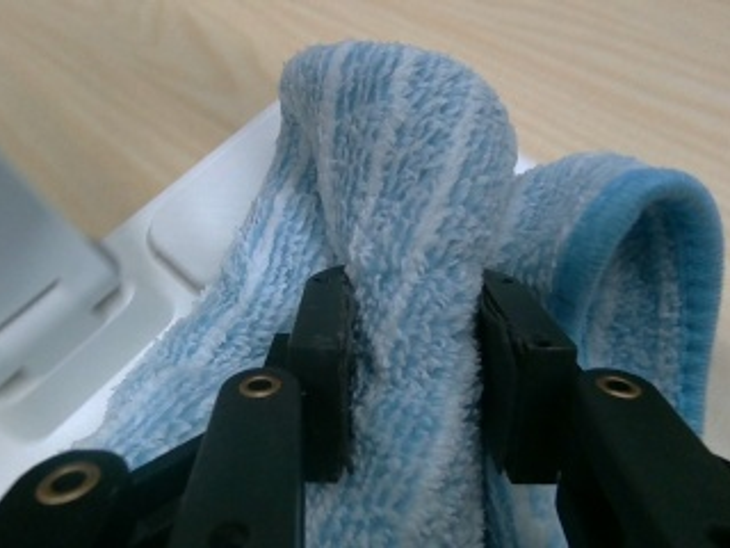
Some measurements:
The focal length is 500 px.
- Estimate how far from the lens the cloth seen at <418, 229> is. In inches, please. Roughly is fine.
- 3 inches
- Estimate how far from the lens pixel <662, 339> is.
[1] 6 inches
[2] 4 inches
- 2
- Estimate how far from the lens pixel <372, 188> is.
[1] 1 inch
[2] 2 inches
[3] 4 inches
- 3
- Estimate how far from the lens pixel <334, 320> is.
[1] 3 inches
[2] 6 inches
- 1
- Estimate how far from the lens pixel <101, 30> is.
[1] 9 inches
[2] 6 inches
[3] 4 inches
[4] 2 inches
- 1
